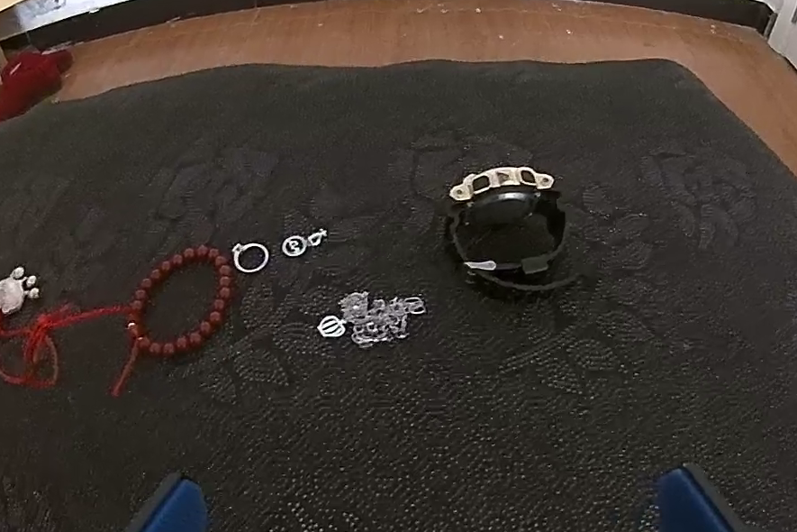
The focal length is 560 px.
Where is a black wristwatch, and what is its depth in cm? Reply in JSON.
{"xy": [503, 216], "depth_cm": 28.7}
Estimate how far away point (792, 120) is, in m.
1.146
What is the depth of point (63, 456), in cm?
22.9
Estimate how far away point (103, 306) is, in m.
0.277
